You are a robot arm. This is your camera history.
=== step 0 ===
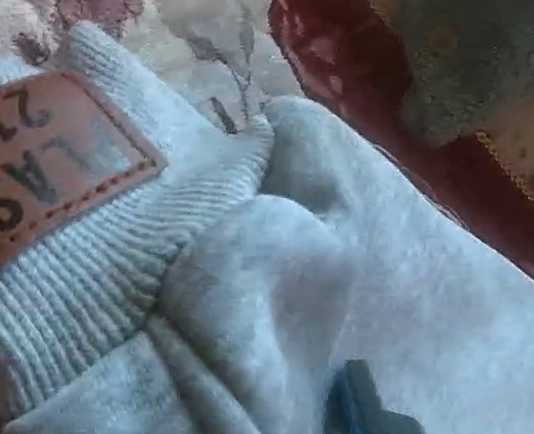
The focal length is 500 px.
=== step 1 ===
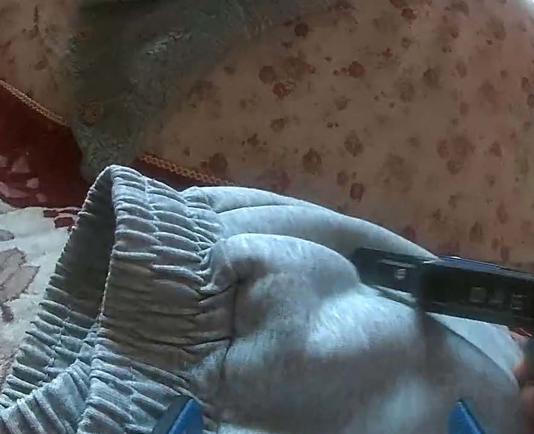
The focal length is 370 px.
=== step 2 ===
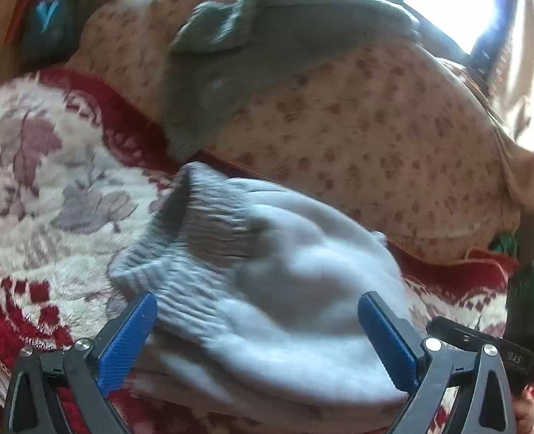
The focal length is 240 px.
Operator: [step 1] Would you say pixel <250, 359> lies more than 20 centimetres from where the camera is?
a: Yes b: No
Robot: b: No
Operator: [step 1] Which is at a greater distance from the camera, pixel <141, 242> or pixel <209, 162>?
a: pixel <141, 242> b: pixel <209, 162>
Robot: b: pixel <209, 162>
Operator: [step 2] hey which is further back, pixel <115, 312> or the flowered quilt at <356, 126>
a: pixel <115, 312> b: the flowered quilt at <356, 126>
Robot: b: the flowered quilt at <356, 126>
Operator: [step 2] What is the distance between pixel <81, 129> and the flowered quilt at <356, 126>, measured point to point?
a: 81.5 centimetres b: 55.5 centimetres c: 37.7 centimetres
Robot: b: 55.5 centimetres
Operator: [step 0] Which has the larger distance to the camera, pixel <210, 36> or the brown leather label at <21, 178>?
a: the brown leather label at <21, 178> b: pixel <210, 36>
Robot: b: pixel <210, 36>
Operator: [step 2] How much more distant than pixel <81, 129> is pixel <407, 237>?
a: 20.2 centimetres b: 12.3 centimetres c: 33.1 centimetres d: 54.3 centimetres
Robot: a: 20.2 centimetres
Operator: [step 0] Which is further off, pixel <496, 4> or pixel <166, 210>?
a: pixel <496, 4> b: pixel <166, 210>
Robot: a: pixel <496, 4>
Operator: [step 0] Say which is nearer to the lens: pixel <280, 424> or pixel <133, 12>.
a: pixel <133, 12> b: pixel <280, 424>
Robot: b: pixel <280, 424>
